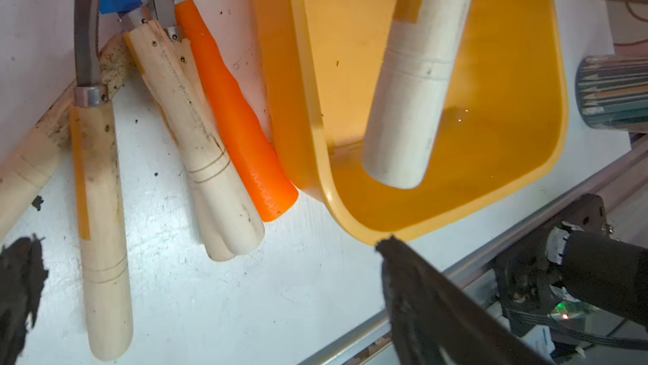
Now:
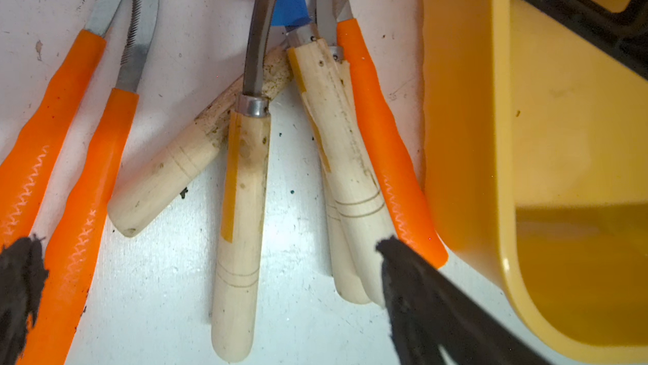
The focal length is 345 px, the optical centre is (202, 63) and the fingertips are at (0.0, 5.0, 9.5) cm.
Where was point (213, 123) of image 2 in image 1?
[56, 123]
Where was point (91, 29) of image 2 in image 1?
out of view
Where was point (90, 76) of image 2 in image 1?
out of view
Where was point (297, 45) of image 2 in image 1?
[130, 29]
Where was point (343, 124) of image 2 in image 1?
[182, 97]
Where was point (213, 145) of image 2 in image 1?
[58, 146]
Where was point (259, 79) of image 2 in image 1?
[95, 69]
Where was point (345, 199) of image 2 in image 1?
[194, 167]
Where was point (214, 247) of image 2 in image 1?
[80, 251]
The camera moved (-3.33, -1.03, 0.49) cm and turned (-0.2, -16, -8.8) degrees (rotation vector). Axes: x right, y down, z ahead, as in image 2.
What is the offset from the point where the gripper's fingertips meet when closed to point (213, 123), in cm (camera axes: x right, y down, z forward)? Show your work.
In image 1: (56, 123)
Lens distortion: small
Corrected for the turn = (56, 123) rotated by (0.2, 16, 8.8) degrees = (153, 103)
Shift in x = 153 − 213 = -60 px
Pixels from centre = 153 − 202 = -49 px
Depth = (focal length × move right − pixels from centre × move ahead) ÷ shift = (345 × (-3.33) − (-49) × 0.49) ÷ (-60) = (-1148.85 − (-24.01)) ÷ (-60) = -1124.84 ÷ (-60) = 18.7 cm
Right of the camera ≈ 0.6 cm
Down from the camera ≈ 3.1 cm
From the fingertips = (right, down, depth) − fingertips = (0.6, 3.1, 18.7) − (0.0, 5.0, 9.5) = (0.6, -1.9, 9.2) cm
Between the fingers? no
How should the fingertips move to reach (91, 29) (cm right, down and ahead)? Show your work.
In image 1: out of view, so can't triangulate
Estimated depth ≈ 19.5 cm
Right of the camera = (x − centre x) × depth ÷ focal length = (91 − 202) × 19.5 ÷ 345 = -6.3 cm
Down from the camera = (y − centre y) × depth ÷ focal length = (29 − 63) × 19.5 ÷ 345 = -1.9 cm
From the fingertips = (right, down, depth) − fingertips = (-6.3, -1.9, 19.5) − (0.0, 5.0, 9.5) = (-6.3, -6.9, 10.0) cm
Between the fingers? no
